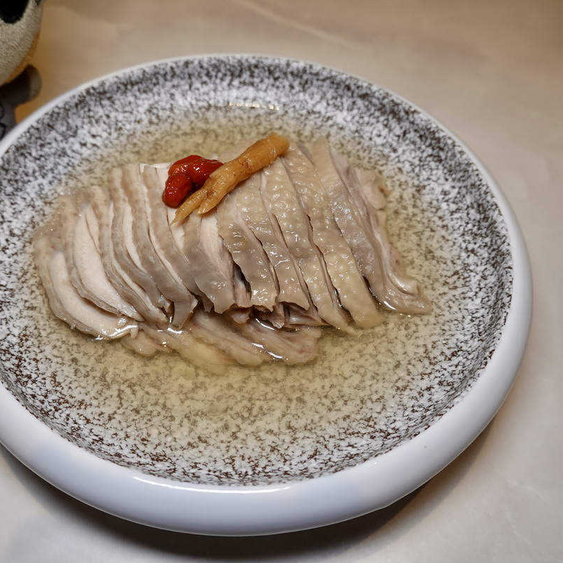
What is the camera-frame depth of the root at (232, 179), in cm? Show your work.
Edges: (171, 223), (283, 137)
Physical size parallel to the image plane ≈ 6.4 cm
Size in pixels = √((283 - 171)² + (223 - 137)²) = 141 px
Focal length ≈ 560 px
Distance from the camera = focal length · physical size / size in pixels = 560 · 6.4 / 141 = 25.4 cm
